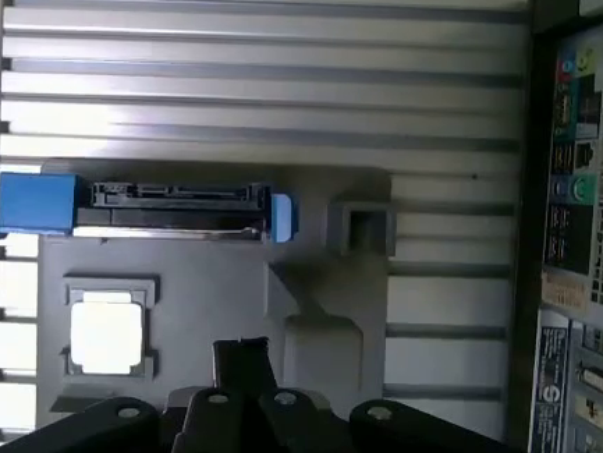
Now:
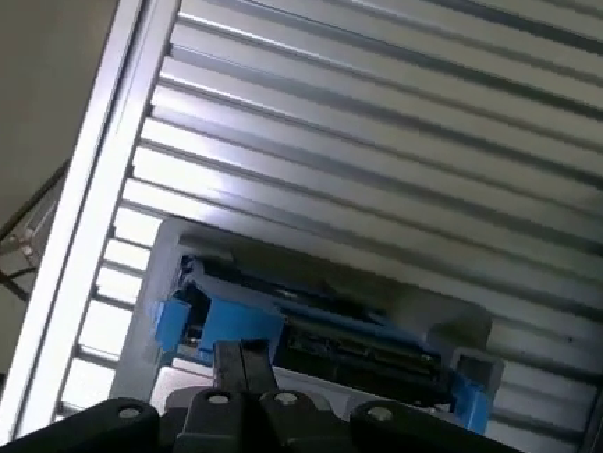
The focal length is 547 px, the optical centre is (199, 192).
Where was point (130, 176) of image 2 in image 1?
[3, 131]
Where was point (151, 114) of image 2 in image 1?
[7, 67]
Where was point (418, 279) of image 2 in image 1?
[311, 157]
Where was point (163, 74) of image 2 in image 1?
[8, 25]
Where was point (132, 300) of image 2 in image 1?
[40, 252]
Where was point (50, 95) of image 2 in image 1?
out of view
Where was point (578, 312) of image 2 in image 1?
[477, 148]
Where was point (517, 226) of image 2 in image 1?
[393, 79]
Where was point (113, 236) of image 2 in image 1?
hidden
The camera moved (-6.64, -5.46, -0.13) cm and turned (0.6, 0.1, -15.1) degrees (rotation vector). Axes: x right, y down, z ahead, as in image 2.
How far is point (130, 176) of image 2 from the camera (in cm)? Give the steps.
Match in image 1: (3, 131)
Lens distortion: small
With the camera's turn undone = (3, 131) rotated by (-0.6, -0.1, 15.1) degrees = (24, 88)
Disparity in x = 24 - 130 = -106 px
Pixels from centre = 24 - 199 = -175 px
Depth = (focal length × move right - pixels from centre × move ahead) / disparity = (547 × (-6.64) - (-175) × (-0.13)) / (-106) = (-3632.08 - 22.75) / (-106) = -3654.83 / (-106) = 34.5 cm
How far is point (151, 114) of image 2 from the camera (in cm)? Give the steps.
Match in image 1: (7, 67)
Lens distortion: small
With the camera's turn undone = (7, 67) rotated by (-0.6, -0.1, 15.1) degrees = (45, 27)
Disparity in x = 45 - 151 = -106 px
Pixels from centre = 45 - 199 = -154 px
Depth = (focal length × move right - pixels from centre × move ahead) / disparity = (547 × (-6.64) - (-154) × (-0.13)) / (-106) = (-3632.08 - 20.02) / (-106) = -3652.1 / (-106) = 34.5 cm
